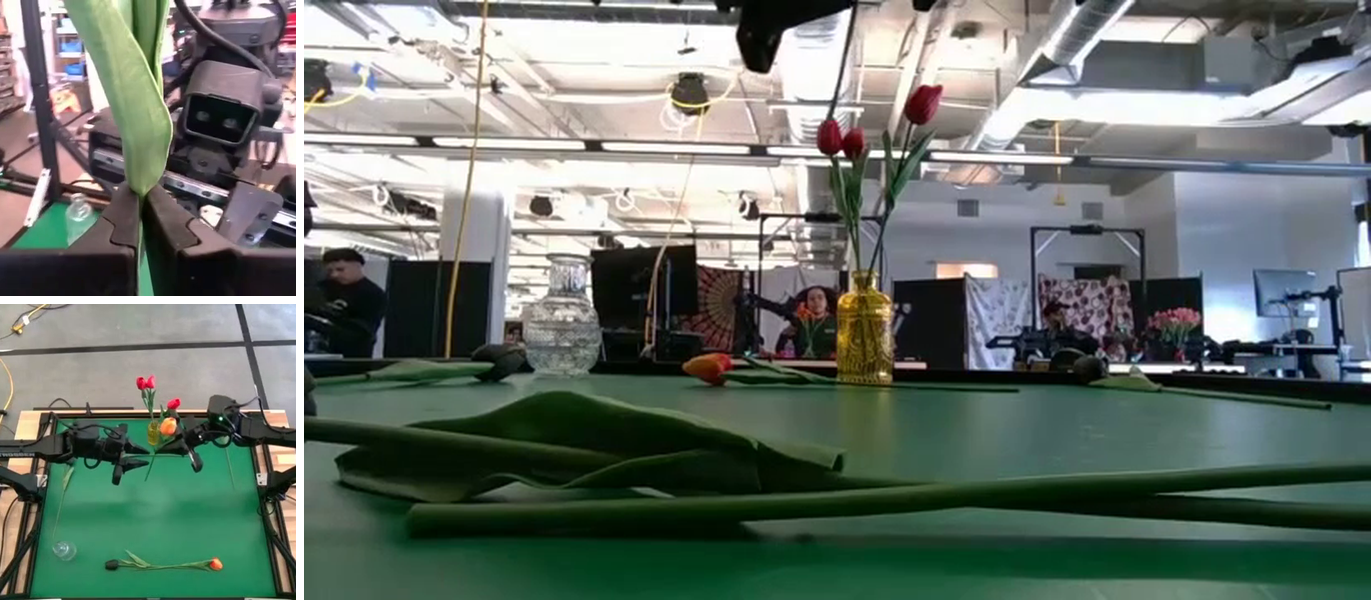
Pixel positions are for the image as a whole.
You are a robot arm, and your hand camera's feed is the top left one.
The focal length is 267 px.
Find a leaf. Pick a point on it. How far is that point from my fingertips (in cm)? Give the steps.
Where the fingertips would meet: pixel (140, 195), depth ≈ 10.9 cm
Leaf: pixel (137, 177), depth ≈ 9.5 cm
Ahead = object depth − fingertip depth = 9.5 − 10.9 = -1.4 cm
Right of the fingertips ≈ -0.2 cm
Down from the fingertips ≈ -0.8 cm
Straight-line distance = √(ahead² + right² + down²) = √((-1.4)² + (-0.2)² + (-0.8)²) = 1.6 cm
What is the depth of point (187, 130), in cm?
18.3
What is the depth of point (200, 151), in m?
0.189
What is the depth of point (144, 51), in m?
0.089
